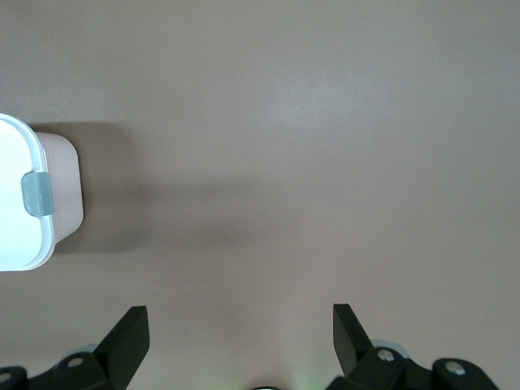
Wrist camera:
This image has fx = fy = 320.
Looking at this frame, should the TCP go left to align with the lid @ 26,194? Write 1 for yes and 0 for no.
1
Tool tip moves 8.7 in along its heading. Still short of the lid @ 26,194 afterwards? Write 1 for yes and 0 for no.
1
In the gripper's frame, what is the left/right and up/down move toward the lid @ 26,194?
left 12.9 in, up 1.1 in
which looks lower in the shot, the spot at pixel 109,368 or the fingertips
the spot at pixel 109,368
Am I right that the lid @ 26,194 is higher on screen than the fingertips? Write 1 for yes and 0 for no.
1
